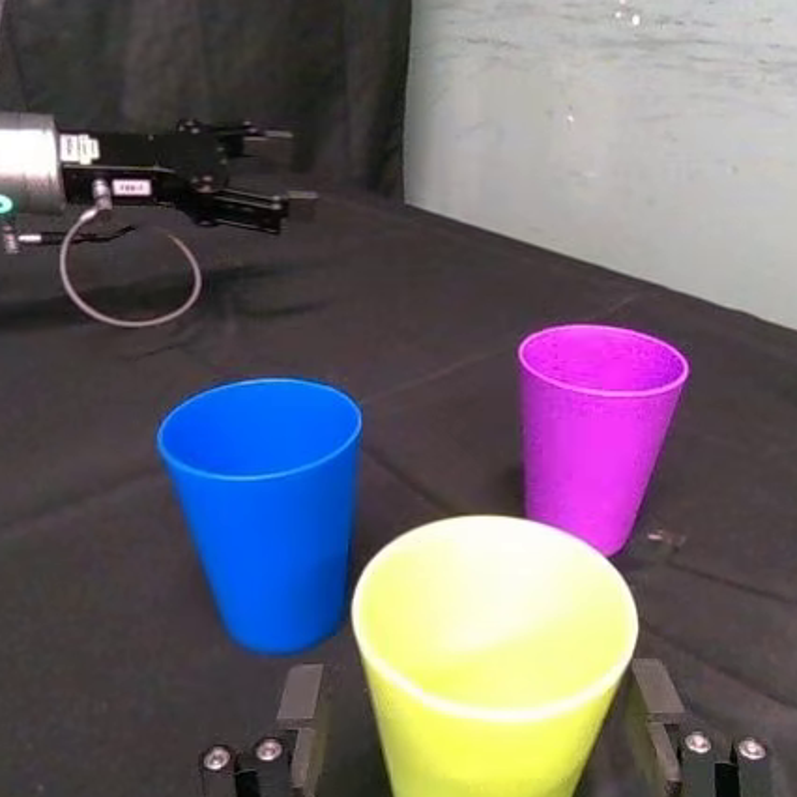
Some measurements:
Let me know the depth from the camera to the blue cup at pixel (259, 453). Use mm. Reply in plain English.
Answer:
The distance from the camera to the blue cup at pixel (259, 453) is 272 millimetres.
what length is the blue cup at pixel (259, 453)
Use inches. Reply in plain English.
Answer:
Measured end to end, the blue cup at pixel (259, 453) is approximately 3.7 inches.
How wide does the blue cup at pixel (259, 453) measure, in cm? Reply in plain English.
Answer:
To fit around the blue cup at pixel (259, 453), the fingers should spread 5.5 centimetres.
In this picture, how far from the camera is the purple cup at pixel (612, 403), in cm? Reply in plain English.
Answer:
The camera is separated from the purple cup at pixel (612, 403) by 25.5 centimetres.
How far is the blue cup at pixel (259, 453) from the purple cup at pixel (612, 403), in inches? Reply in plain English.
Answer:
The straight-line distance between the blue cup at pixel (259, 453) and the purple cup at pixel (612, 403) is 5.1 inches.
